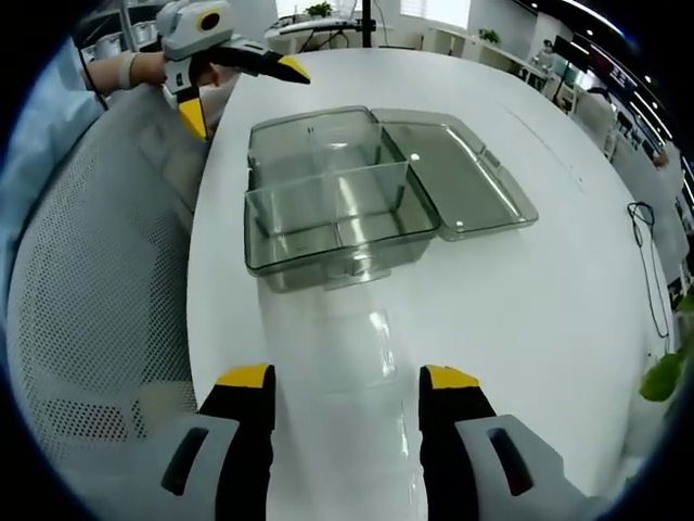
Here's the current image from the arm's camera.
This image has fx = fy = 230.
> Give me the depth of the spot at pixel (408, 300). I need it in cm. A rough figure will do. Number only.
15
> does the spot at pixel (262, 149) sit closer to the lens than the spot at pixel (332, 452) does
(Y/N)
N
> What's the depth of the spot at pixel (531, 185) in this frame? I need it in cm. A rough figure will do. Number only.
21
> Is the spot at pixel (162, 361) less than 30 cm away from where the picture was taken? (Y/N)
Y
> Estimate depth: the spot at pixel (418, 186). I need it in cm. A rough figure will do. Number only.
14
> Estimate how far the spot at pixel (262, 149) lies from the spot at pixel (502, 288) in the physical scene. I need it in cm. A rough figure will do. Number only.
26
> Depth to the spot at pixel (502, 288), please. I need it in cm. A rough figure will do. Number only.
16
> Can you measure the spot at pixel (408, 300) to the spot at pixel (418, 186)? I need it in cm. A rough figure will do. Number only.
8
